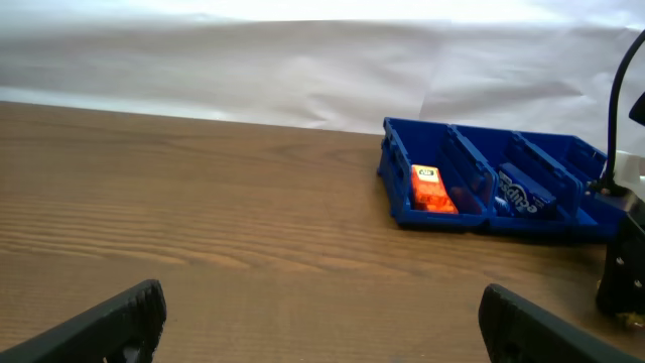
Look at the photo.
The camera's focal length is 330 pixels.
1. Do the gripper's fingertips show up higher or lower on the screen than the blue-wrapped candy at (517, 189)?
Lower
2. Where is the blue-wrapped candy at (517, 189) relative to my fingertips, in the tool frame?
23.7 centimeters right; 11.8 centimeters down; 31.0 centimeters forward
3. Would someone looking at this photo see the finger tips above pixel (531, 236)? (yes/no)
No
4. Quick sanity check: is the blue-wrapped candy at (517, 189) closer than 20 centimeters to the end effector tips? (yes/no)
No
